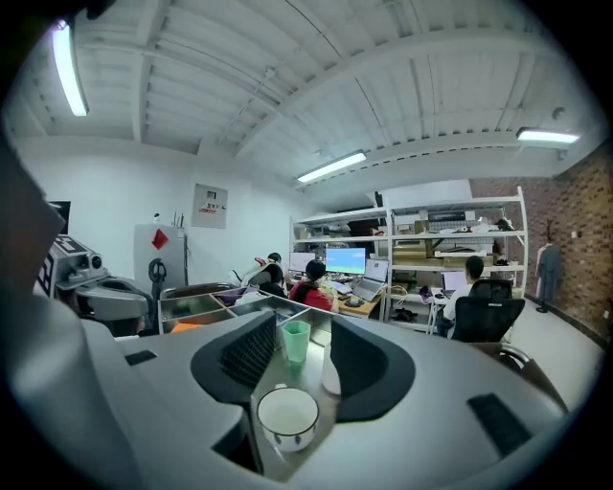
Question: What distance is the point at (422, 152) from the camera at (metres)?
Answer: Roughly 1.585 metres

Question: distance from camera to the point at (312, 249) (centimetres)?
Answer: Roughly 343.8 centimetres

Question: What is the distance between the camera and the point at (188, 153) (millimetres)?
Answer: Roughly 1566 millimetres

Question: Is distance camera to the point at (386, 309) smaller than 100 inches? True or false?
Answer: True

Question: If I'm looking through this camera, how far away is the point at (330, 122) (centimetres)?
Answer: Roughly 151.3 centimetres

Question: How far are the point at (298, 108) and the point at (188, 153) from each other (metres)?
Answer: Roughly 1.688 metres

